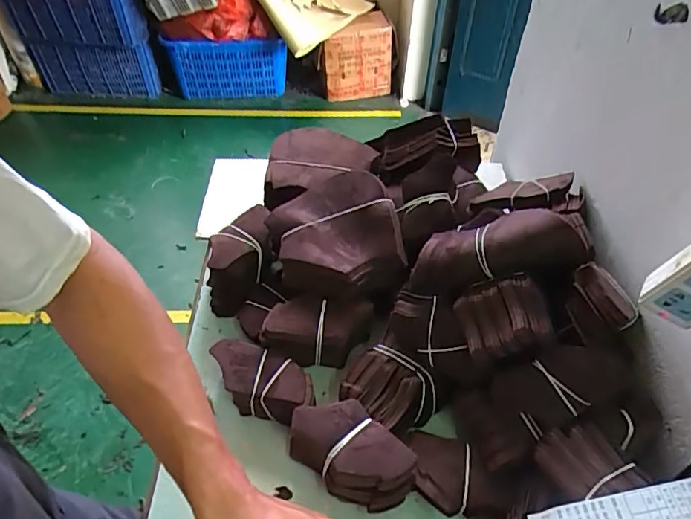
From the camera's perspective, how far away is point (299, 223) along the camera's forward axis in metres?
0.709

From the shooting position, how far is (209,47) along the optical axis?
2361 millimetres

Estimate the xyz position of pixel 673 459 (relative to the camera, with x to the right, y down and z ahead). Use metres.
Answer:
(0.335, 0.204, 0.517)

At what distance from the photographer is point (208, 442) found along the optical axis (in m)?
0.350

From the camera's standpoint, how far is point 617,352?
50.4cm

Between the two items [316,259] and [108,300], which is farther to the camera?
[316,259]

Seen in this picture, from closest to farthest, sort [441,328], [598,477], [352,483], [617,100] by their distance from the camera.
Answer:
1. [598,477]
2. [352,483]
3. [441,328]
4. [617,100]

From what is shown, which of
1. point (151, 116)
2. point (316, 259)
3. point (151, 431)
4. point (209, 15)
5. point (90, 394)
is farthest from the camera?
point (151, 116)

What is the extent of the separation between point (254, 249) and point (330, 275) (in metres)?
0.121

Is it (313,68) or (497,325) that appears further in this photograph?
(313,68)

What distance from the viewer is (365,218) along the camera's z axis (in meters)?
0.707

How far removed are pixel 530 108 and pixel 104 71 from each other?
2.266 meters

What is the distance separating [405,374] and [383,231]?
205 millimetres

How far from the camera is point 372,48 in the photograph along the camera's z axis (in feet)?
8.202

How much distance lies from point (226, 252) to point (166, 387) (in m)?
0.378

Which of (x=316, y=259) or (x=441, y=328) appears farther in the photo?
(x=316, y=259)

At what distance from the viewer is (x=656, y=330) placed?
21.66 inches

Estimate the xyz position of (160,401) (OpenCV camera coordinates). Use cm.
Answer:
(-13.0, 9.9, 35.4)

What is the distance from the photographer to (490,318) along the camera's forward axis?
1.827 ft

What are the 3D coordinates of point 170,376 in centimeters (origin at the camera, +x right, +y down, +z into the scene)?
(-12.7, 8.5, 36.6)

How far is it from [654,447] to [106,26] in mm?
2543

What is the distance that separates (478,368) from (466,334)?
1.58 inches

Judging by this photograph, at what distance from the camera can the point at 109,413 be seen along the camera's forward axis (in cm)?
142.9
